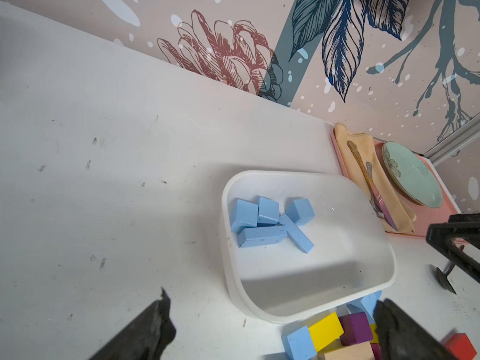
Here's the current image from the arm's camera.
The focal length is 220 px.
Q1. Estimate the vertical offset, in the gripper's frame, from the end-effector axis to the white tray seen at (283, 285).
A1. 5.9 inches down

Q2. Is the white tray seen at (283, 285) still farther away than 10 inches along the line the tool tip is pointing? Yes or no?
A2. No

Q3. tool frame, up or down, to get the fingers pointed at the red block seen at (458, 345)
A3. Down

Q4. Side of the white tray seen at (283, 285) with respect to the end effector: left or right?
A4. Right

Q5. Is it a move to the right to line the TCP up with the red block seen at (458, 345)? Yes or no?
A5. Yes

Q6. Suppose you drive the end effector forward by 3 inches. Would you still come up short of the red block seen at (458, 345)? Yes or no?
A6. Yes

